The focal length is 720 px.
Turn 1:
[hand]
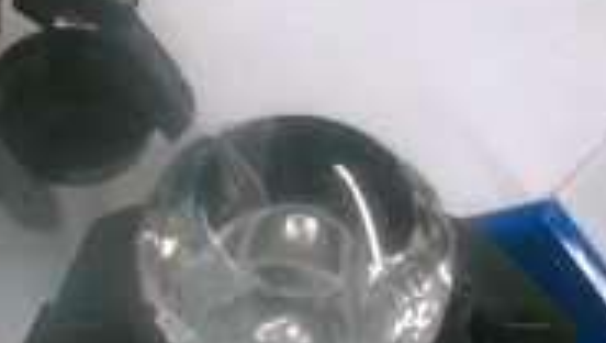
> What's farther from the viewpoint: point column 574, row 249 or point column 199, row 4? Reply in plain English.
My answer is point column 199, row 4.
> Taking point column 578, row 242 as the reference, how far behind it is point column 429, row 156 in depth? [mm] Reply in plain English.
Estimated 45 millimeters.
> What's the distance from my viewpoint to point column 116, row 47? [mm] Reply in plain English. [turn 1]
Roughly 230 millimeters.
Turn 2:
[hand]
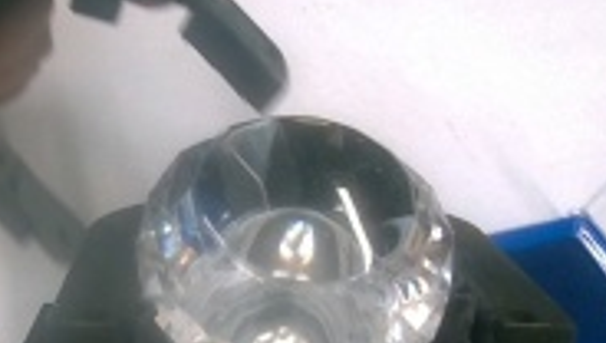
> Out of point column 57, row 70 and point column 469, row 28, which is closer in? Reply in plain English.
It's point column 57, row 70.
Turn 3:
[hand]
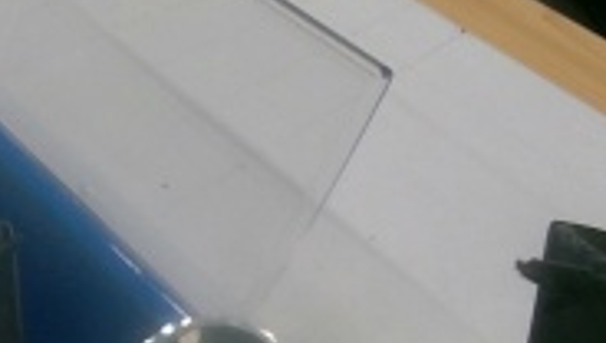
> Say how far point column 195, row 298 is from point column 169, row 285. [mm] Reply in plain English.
Estimated: 21 millimeters.
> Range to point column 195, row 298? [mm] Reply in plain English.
218 millimeters from the camera.
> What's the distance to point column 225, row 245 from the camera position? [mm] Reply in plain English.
Somewhere near 226 millimeters.
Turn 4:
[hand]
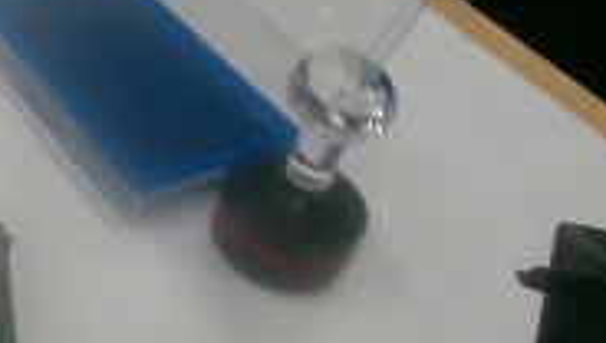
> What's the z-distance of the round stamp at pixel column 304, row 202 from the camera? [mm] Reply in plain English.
Maybe 242 millimeters.
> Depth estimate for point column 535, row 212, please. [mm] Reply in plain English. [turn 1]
Approximately 297 millimeters.
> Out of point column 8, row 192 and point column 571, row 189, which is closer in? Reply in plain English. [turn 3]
Point column 8, row 192 is closer.
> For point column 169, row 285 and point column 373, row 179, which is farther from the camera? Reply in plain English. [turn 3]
Point column 373, row 179.
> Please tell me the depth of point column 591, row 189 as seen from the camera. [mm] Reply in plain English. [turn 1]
About 333 millimeters.
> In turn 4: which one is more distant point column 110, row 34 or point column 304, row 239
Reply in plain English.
Point column 110, row 34 lies farther out.
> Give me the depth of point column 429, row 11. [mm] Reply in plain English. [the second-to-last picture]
That's 369 millimeters.
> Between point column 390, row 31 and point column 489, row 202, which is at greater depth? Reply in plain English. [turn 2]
I think point column 390, row 31.
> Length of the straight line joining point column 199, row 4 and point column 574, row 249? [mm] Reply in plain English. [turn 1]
Approximately 223 millimeters.
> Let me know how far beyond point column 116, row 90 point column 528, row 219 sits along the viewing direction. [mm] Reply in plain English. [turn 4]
Something like 70 millimeters.
